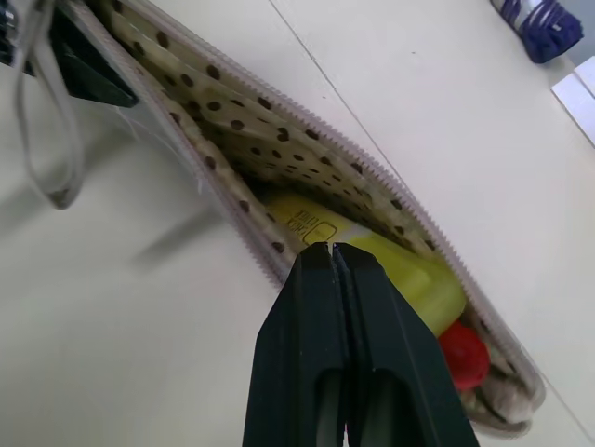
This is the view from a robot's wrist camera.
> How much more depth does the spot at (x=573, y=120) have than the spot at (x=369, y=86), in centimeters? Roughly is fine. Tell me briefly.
Something like 13 centimetres.
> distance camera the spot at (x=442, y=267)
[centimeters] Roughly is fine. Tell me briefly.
About 12 centimetres from the camera.
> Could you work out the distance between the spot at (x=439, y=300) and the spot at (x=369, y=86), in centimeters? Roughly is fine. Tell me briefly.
Straight line: 24 centimetres.
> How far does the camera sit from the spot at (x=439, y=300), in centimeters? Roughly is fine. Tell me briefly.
Maybe 11 centimetres.
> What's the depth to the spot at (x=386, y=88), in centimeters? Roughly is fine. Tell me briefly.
Estimated at 31 centimetres.
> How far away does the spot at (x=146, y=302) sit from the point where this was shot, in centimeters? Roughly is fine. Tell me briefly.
Estimated at 17 centimetres.
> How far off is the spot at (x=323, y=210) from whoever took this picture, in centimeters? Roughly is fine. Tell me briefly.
16 centimetres from the camera.
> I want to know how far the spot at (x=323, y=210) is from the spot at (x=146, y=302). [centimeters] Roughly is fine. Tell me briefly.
About 9 centimetres, straight-line.
